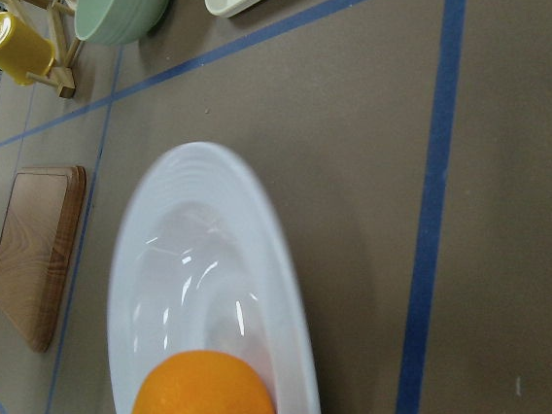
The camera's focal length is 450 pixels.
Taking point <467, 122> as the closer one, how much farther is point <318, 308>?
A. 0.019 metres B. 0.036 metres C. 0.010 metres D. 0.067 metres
B
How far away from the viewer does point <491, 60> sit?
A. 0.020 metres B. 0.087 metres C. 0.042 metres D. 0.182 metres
D
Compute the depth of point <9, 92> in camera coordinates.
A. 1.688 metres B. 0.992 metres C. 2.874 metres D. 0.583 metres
B
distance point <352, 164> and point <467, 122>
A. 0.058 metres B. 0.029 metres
A
